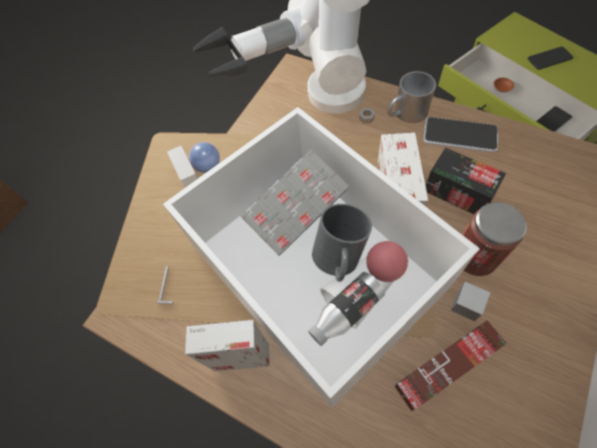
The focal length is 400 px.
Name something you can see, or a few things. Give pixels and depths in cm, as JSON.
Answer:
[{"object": "cube", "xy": [470, 301], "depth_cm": 68.2}, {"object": "mug", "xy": [410, 104], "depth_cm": 88.2}, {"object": "bottle", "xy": [347, 308], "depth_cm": 59.4}, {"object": "box", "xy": [449, 365], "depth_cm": 64.2}]

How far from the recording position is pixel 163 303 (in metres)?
0.763

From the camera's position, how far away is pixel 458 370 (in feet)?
2.092

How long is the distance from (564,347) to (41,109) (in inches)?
104.49

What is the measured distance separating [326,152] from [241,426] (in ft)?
3.703

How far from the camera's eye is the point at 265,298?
2.472 ft

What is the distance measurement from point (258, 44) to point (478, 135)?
52.1 centimetres

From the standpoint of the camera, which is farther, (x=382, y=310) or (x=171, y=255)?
(x=171, y=255)

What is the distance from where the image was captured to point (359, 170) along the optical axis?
700mm

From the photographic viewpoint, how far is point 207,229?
792 millimetres

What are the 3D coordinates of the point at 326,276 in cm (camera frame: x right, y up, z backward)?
(5.2, -10.0, -76.4)

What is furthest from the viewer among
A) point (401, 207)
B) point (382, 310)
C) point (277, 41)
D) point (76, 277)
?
point (76, 277)

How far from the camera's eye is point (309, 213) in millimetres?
684

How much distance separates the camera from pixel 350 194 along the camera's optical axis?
794mm

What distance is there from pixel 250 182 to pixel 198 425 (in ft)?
3.546

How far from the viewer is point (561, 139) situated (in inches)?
34.52

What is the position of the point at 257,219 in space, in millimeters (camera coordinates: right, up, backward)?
(-69, 7, -681)

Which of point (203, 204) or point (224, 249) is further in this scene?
point (224, 249)
